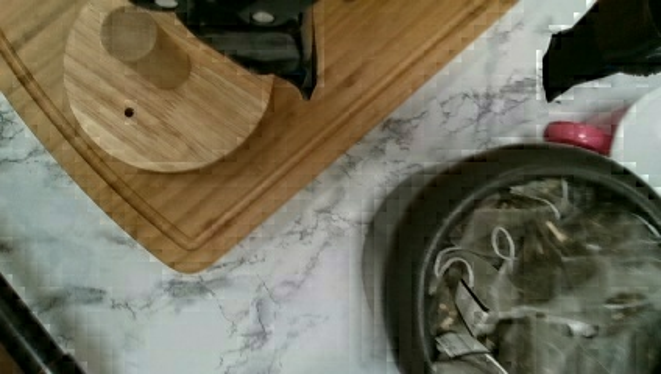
Prompt: Estimate the camera's range to pixel [365, 306]. Reply in plain English.
Response: From the viewpoint of this photo, pixel [365, 306] is 37.1 cm away.

Prompt: depth of pixel [398, 44]
Reply in plain English.
Response: In camera coordinates, pixel [398, 44] has a depth of 36.5 cm.

Prompt: Camera distance of pixel [382, 134]? Reply in plain English.
Response: Relative to the camera, pixel [382, 134] sits at a depth of 37.8 cm.

Prompt: What's the 3D distance pixel [272, 254] to pixel [540, 31]? Reply in plain English.
Response: As the crow flies, pixel [272, 254] to pixel [540, 31] is 27.6 cm.

Prompt: Need to know the nearer one: pixel [540, 31] or pixel [543, 209]. Reply in plain English.
Response: Of pixel [540, 31] and pixel [543, 209], the shallower in depth is pixel [543, 209].

